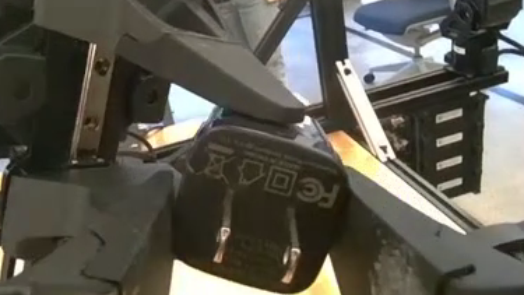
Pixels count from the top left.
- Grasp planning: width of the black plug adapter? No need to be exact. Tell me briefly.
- The black plug adapter: about 33 mm.
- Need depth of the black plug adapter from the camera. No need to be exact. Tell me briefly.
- Approximately 90 mm.
